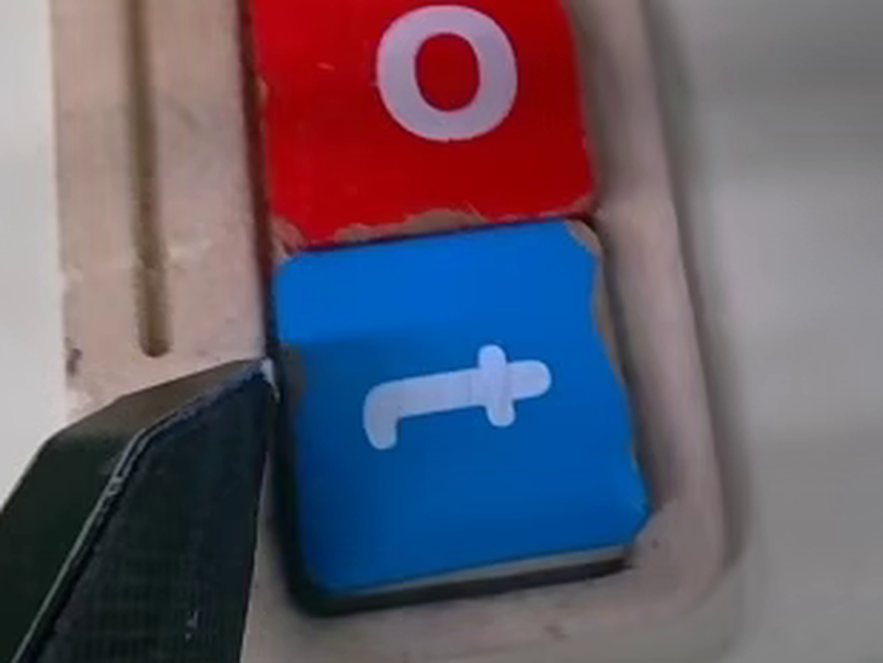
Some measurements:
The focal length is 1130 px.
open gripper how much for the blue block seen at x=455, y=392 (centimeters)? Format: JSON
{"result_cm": 3.1}
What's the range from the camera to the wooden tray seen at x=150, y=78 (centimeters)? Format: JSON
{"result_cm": 12.1}
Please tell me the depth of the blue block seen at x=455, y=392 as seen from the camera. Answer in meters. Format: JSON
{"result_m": 0.107}
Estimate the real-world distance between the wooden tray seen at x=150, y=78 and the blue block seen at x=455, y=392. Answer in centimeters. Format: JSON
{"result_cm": 4.9}
